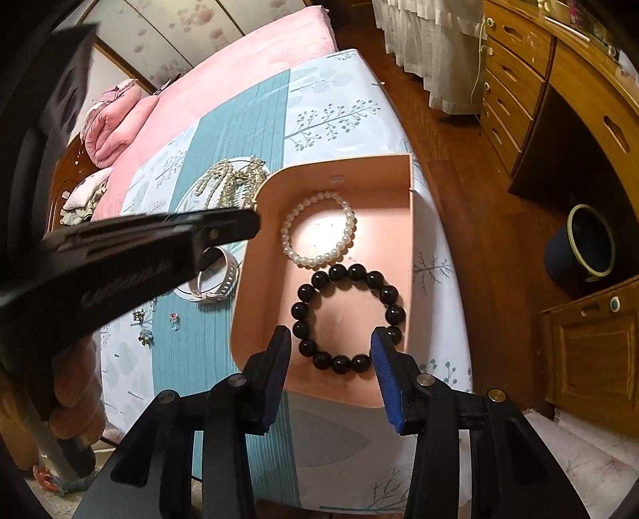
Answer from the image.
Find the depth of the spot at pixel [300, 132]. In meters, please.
The depth is 0.275 m.
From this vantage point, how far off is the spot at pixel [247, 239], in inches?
Roughly 5.4 in.
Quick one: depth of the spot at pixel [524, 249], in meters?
Its depth is about 0.708 m.
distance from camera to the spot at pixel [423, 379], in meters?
Depth: 0.076 m.
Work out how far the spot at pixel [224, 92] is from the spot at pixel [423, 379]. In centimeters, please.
107.4 cm or so.
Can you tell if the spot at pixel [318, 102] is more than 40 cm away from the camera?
no
